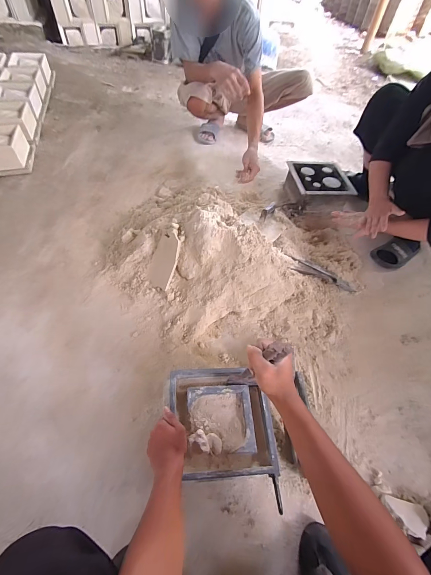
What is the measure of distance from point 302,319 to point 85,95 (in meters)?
2.047

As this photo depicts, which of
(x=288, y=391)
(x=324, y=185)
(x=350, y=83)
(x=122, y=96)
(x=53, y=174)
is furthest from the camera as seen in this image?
(x=350, y=83)

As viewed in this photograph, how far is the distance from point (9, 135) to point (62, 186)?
0.359m

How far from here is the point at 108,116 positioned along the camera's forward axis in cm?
169.2

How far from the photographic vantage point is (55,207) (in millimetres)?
1171

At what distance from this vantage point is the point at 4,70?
5.559 feet

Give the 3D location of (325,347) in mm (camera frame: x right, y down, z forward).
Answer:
(349, 196, 867)

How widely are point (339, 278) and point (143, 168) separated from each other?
1.033 m

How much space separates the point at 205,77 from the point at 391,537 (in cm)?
140.0

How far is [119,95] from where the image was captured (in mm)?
1892

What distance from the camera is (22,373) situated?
0.733m

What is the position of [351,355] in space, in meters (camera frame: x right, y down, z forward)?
(0.432, 0.220, 0.866)

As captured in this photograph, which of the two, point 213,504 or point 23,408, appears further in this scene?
point 23,408

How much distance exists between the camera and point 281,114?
178.2 centimetres

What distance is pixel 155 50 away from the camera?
2261 mm

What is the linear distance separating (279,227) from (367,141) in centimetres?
47.3

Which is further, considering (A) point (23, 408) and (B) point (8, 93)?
(B) point (8, 93)

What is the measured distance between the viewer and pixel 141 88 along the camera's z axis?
77.95 inches

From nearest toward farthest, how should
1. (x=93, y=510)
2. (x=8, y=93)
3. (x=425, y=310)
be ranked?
(x=93, y=510) < (x=425, y=310) < (x=8, y=93)

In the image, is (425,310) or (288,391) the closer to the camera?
(288,391)

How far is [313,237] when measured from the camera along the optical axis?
1111 mm

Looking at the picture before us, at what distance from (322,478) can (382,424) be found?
513 millimetres

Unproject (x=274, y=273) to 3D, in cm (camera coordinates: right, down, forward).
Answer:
(18.1, -4.0, 84.4)
